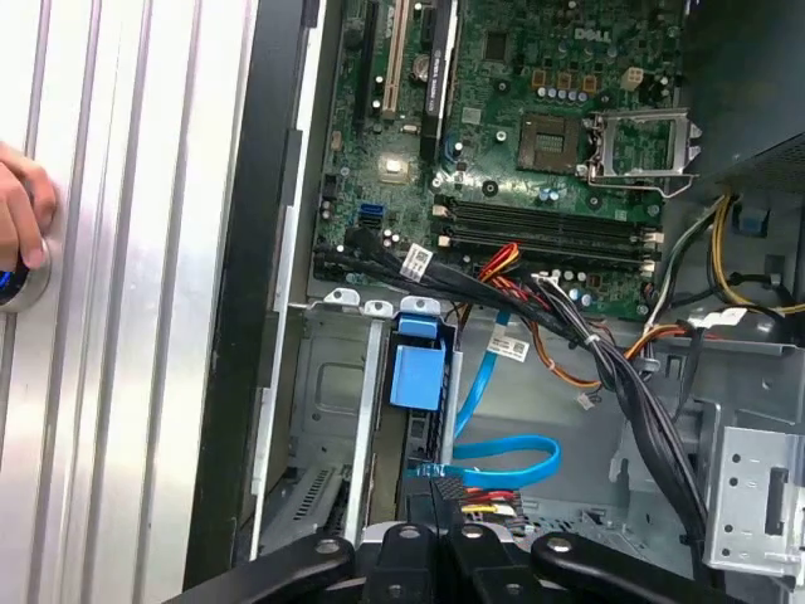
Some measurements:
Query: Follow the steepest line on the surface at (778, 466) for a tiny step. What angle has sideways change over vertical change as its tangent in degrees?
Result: 89
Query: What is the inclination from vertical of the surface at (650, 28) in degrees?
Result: 88
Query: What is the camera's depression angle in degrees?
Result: 88
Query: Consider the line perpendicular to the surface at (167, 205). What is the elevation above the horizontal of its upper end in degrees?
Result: 90
